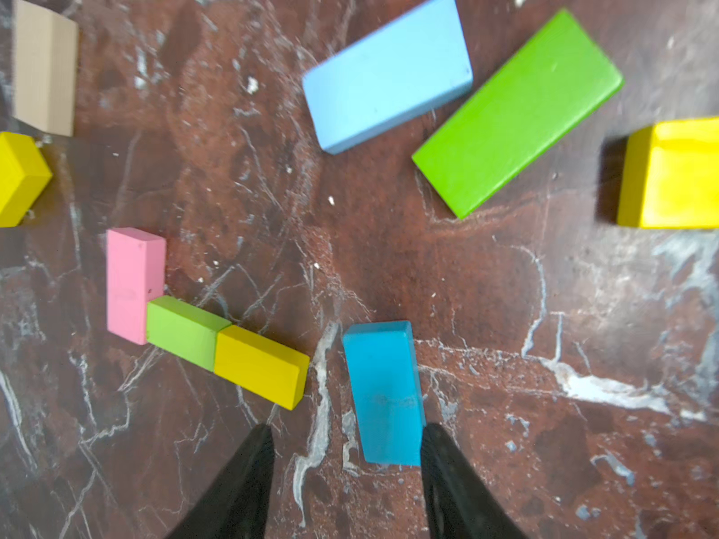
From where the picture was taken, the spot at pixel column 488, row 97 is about 0.10 m away.
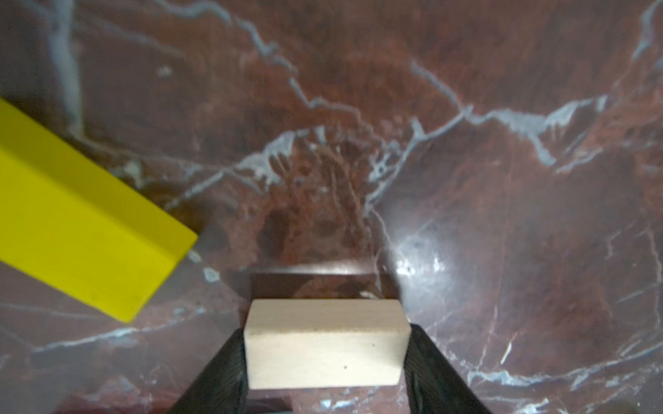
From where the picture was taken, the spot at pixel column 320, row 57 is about 0.06 m away.
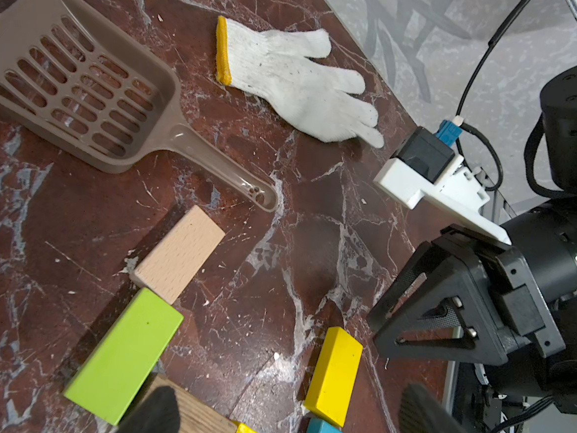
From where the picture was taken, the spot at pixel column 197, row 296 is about 0.23 m away.
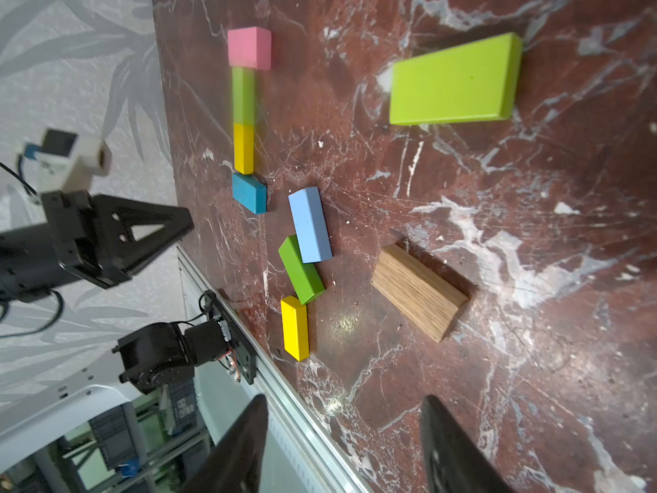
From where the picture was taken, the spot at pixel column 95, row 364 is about 0.41 m away.
